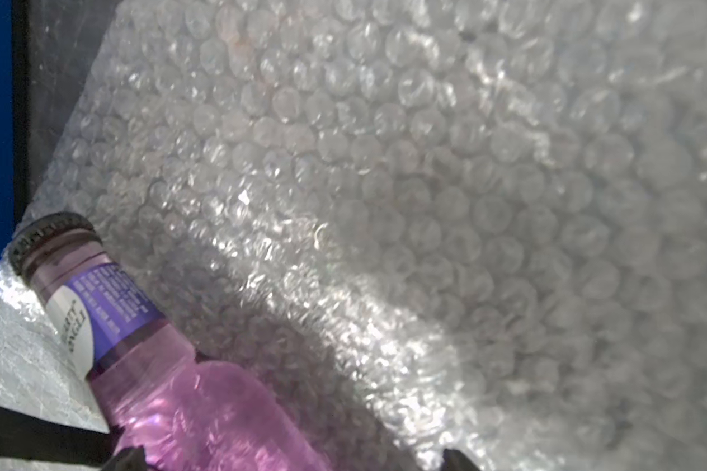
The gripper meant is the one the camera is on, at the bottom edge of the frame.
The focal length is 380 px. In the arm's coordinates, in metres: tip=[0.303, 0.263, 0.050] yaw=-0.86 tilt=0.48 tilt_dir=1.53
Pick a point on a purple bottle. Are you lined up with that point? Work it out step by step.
Purple bottle: at (229, 454)
Going straight down, the gripper lands at: (341, 390)
Error right in the image ~ -0.026 m
Error up in the image ~ -0.009 m
Image right, in the arm's axes = (cos(yaw), sin(yaw)) = (cos(-0.86), sin(-0.86)) = (0.652, -0.758)
Image up, in the arm's axes = (-sin(yaw), cos(yaw)) = (0.758, 0.652)
Move = error right * image right + error up * image up = -0.026 * (0.652, -0.758) + (-0.009) * (0.758, 0.652) = (-0.024, 0.014) m
Goal = tip + move = (0.303, 0.263) + (-0.024, 0.014) = (0.279, 0.277) m
Length of the move = sqrt((-0.024)**2 + 0.014**2) = 0.028 m
Lined up (within 0.02 m)? 0.028 >= 0.02, so no
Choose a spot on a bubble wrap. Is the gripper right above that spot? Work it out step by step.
Bubble wrap: at (460, 160)
Going straight down, the gripper lands at: (341, 390)
Error right in the image ~ 0.034 m
Error up in the image ~ 0.072 m
Image right, in the arm's axes = (cos(yaw), sin(yaw)) = (cos(-0.86), sin(-0.86)) = (0.652, -0.758)
Image up, in the arm's axes = (-sin(yaw), cos(yaw)) = (0.758, 0.652)
Move = error right * image right + error up * image up = 0.034 * (0.652, -0.758) + 0.072 * (0.758, 0.652) = (0.077, 0.021) m
Goal = tip + move = (0.303, 0.263) + (0.077, 0.021) = (0.380, 0.284) m
Length of the move = sqrt(0.077**2 + 0.021**2) = 0.080 m
Lined up (within 0.02 m)? 0.080 >= 0.02, so no
